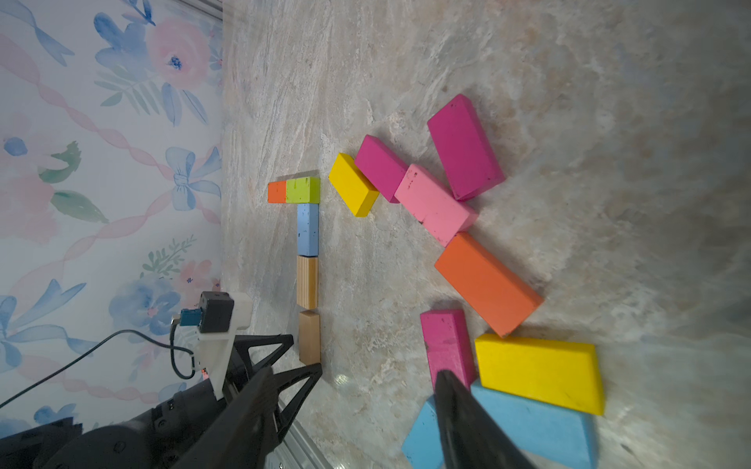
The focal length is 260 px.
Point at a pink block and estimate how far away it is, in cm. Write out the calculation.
Pixel: (460, 139)
Edge pixels: (444, 107), (481, 192)
Apparent size = √((481 - 444)² + (192 - 107)²) = 93 px
Real size ≈ 6.3 cm
Depth = focal length × real size / apparent size = 260 × 6.3 / 93 = 17.6 cm
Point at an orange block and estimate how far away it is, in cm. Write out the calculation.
Pixel: (504, 300)
Edge pixels: (467, 301), (503, 265)
Apparent size = √((503 - 467)² + (301 - 265)²) = 51 px
Real size ≈ 3.1 cm
Depth = focal length × real size / apparent size = 260 × 3.1 / 51 = 15.8 cm
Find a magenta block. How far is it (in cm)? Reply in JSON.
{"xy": [444, 324], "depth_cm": 18.6}
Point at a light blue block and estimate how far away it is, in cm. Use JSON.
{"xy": [548, 430], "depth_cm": 14.1}
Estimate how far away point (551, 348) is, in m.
0.140
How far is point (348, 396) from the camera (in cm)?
29.1
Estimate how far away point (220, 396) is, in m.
0.261
